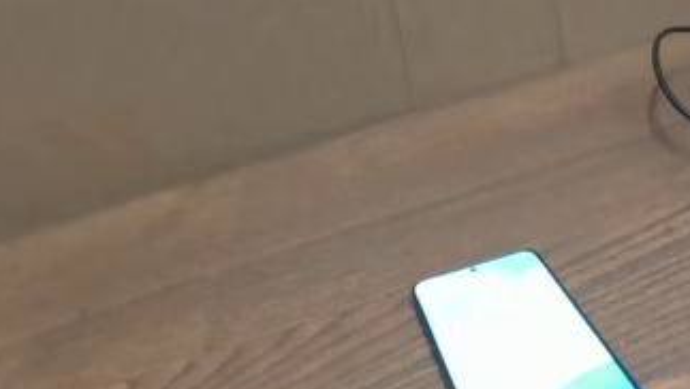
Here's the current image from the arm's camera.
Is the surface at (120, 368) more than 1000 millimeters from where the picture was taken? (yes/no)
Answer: no
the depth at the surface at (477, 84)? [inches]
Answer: 25.4 inches
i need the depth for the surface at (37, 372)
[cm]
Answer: 42.7 centimeters
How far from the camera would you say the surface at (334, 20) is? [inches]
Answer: 23.6 inches
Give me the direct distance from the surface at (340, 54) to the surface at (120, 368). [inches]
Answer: 13.0 inches
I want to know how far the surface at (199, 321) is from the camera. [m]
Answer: 0.434 meters
